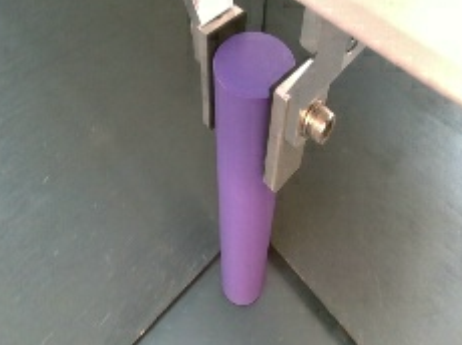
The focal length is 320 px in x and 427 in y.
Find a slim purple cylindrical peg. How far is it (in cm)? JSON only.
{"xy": [246, 67], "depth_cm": 12.7}
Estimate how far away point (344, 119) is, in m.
0.22
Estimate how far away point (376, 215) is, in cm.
21.0
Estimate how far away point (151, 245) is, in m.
0.22
